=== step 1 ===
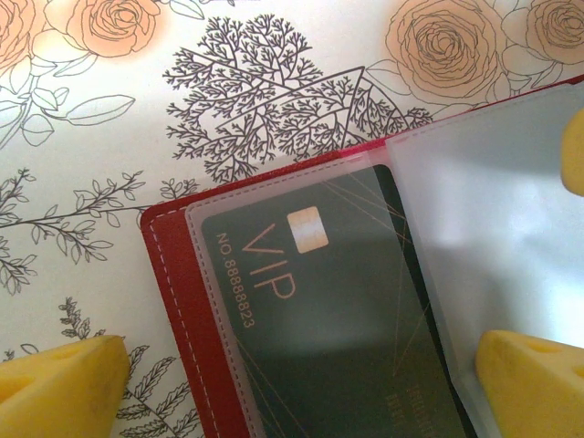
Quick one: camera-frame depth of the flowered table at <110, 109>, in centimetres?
10.6 cm.
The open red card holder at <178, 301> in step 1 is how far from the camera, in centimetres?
9.2 cm.
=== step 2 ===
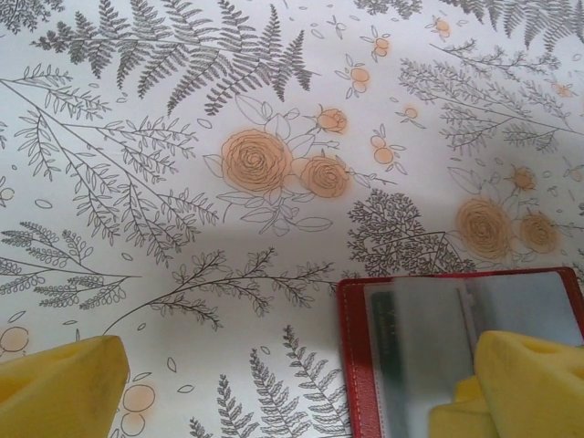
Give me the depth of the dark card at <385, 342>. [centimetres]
17.6 cm.
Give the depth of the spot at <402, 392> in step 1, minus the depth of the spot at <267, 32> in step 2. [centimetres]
-14.1 cm.
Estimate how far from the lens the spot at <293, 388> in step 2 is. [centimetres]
16.8 cm.
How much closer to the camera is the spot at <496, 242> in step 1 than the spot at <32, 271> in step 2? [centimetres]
6.3 cm.
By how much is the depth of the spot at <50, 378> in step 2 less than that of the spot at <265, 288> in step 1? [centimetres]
2.4 cm.
